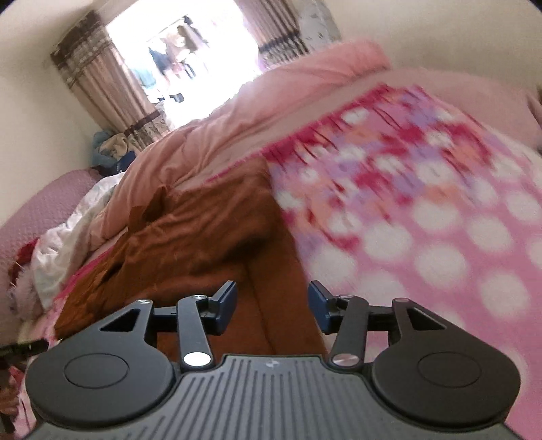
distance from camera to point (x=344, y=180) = 322 millimeters
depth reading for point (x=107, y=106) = 2105 millimeters
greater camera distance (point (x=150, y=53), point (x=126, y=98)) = Point (x=150, y=53)
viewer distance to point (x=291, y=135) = 476 millimeters
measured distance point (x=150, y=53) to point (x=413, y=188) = 3513 millimeters
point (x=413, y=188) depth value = 247 millimeters
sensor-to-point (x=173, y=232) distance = 378 millimeters
